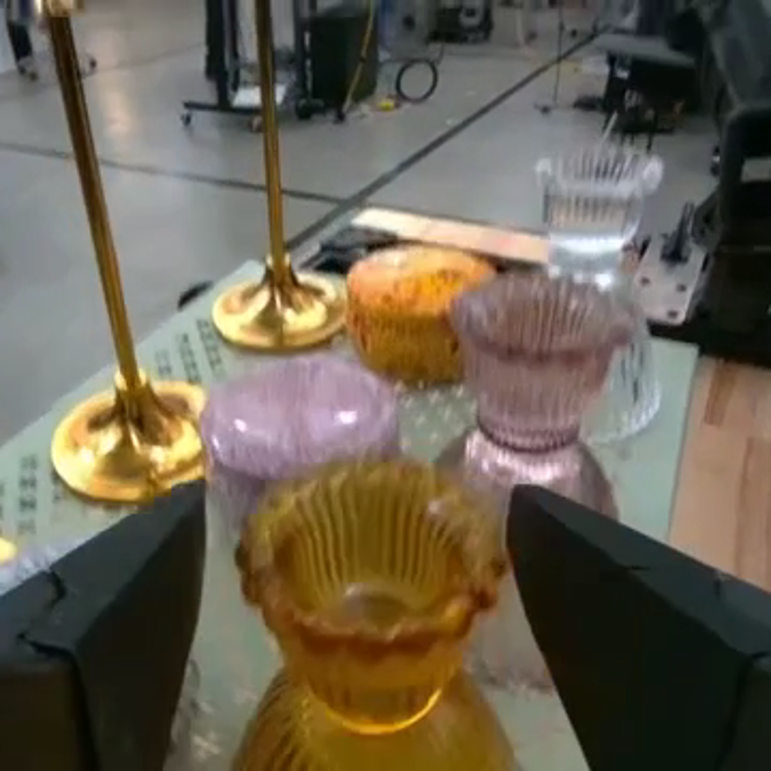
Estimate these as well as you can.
how far till the fingertips are even with the gold candlestick at (127,440)
In cm, please. No need to be exact. Write numbers in words.
twelve centimetres
Check whether the gold candlestick at (127,440) lies right of the TCP. (yes/no)
no
